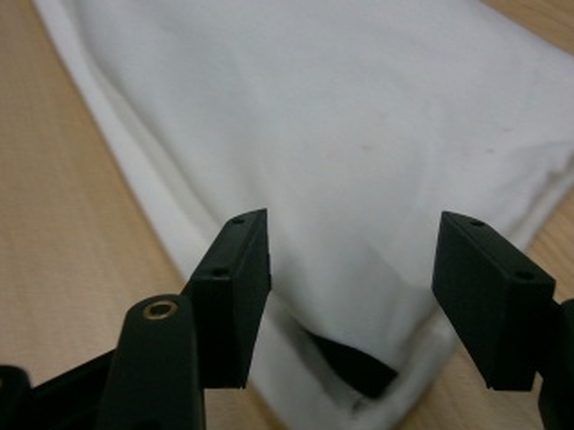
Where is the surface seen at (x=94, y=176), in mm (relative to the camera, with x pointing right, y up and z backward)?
(-72, 15, -151)

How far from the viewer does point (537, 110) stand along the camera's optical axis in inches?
6.36

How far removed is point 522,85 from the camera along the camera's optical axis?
0.17 m

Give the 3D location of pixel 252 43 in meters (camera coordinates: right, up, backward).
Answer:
(-0.017, 0.084, -0.193)

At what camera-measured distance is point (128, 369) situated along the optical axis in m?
0.06

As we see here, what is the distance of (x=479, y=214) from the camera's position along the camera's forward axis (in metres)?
0.13

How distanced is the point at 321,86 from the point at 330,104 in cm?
1.2

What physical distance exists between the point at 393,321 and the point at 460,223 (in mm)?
42

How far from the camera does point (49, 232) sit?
138 mm

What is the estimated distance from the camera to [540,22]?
0.677 ft

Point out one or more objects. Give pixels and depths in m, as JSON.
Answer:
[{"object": "cloth", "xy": [359, 126], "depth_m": 0.160}]

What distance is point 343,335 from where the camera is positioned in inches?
4.47

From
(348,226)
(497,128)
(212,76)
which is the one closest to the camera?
(348,226)

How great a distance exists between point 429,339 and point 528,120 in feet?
0.35

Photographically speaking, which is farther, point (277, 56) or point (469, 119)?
point (277, 56)

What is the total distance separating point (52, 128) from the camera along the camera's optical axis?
0.17 metres

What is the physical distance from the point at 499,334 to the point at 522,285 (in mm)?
10

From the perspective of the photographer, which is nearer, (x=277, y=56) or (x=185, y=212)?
(x=185, y=212)
